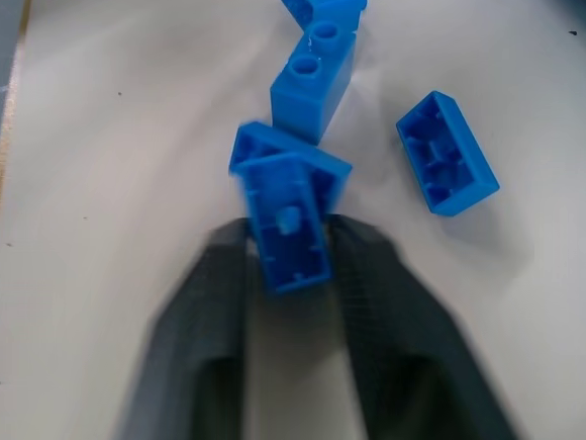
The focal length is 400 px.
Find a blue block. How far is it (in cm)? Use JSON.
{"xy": [454, 174], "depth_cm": 10.2}
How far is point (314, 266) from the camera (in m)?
0.091
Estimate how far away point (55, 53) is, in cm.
14.8
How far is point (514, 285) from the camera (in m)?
0.097
